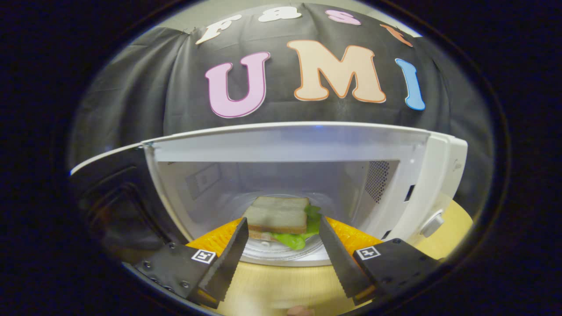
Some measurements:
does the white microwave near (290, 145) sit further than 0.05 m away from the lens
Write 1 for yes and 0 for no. 1
